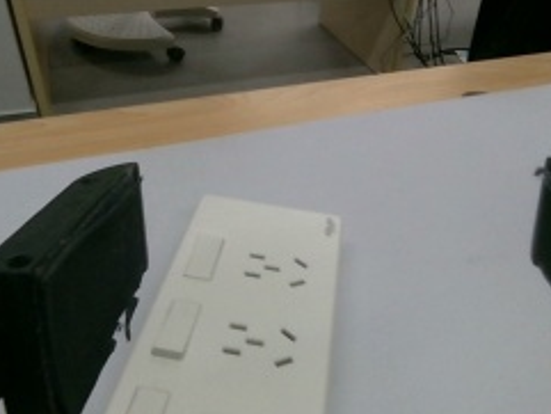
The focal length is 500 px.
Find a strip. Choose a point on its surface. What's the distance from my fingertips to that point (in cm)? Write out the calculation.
Where the fingertips would meet: pixel (330, 190), depth ≈ 11.4 cm
Strip: pixel (245, 330), depth ≈ 22.7 cm
Ahead = object depth - fingertip depth = 22.7 - 11.4 = 11.3 cm
Right of the fingertips ≈ -2.9 cm
Down from the fingertips ≈ 7.2 cm
Straight-line distance = √(ahead² + right² + down²) = √(11.3² + (-2.9)² + 7.2²) = 13.7 cm
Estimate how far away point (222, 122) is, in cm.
44.6
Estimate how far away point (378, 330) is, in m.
0.26
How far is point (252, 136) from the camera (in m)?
0.40
